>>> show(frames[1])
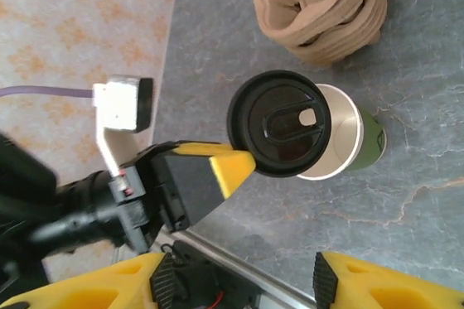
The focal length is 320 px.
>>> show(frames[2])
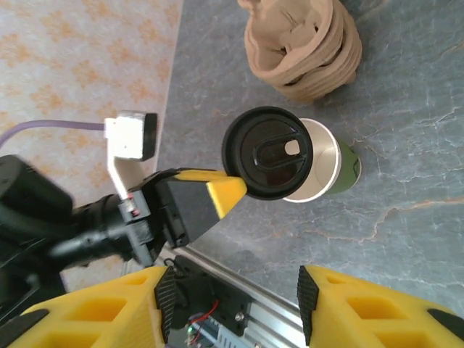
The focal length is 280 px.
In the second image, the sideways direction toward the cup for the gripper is right.
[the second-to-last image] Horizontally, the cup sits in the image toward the right.
